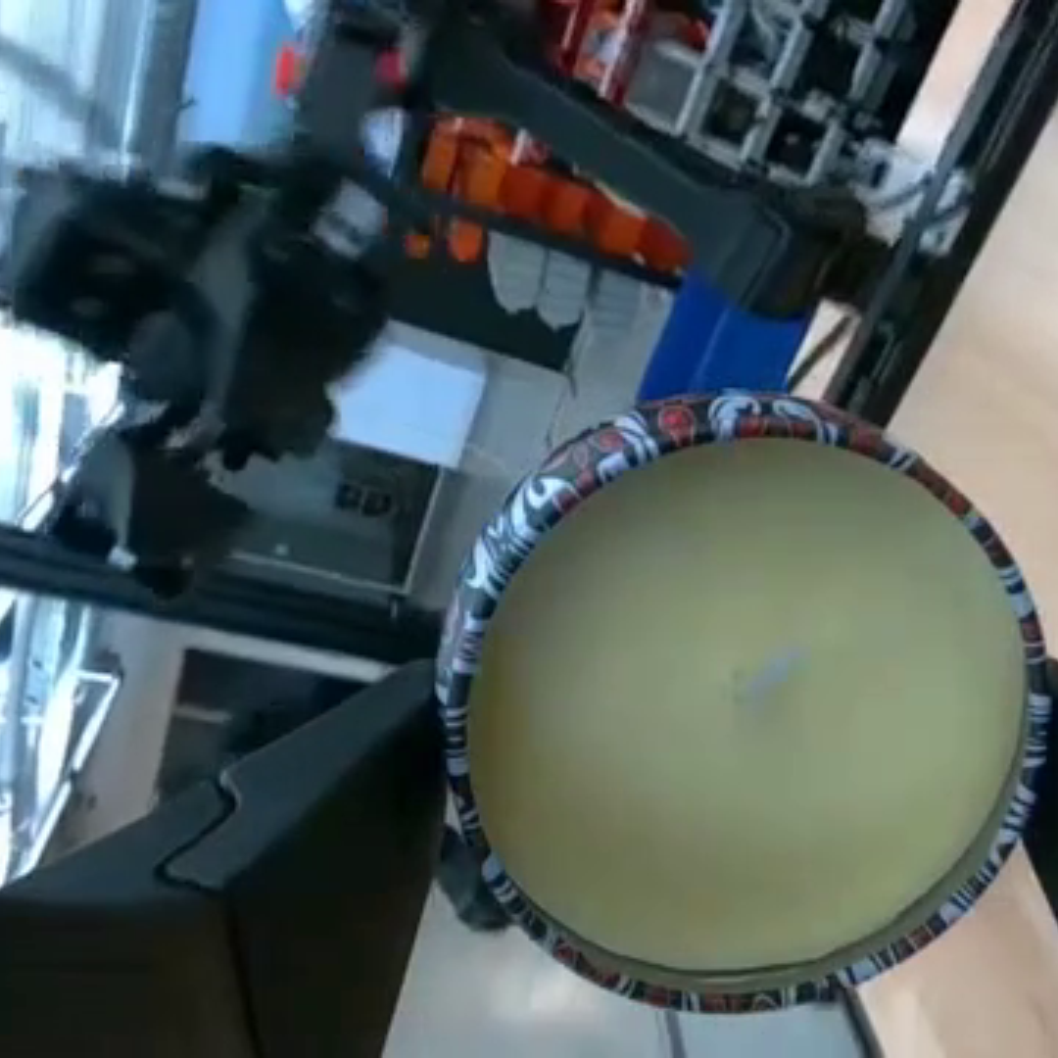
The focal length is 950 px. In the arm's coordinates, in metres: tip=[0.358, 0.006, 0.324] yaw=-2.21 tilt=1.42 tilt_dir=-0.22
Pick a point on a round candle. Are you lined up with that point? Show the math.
Round candle: pixel (747, 692)
Going straight down, the gripper lands: right of the image
Offset right in the image ≈ 0.012 m (as if seen from straight overhead; perspective puts the point's pixel left of the landing spot)
Offset up in the image ≈ -0.007 m
Image right, in the arm's axes = (cos(yaw), sin(yaw)) = (cos(-2.21), sin(-2.21)) = (-0.597, -0.803)
Image up, in the arm's axes = (-sin(yaw), cos(yaw)) = (0.803, -0.597)
Move = offset right × image right + offset up × image up = 0.012 × (-0.597, -0.803) + (-0.007) × (0.803, -0.597) = (-0.013, -0.005) m
Target = tip + move = (0.358, 0.006) + (-0.013, -0.005) = (0.345, 0.001) m
Length of the move = √((-0.013)² + (-0.005)²) = 0.014 m
Lined up (within 0.02 m)? 0.014 < 0.02, so yes
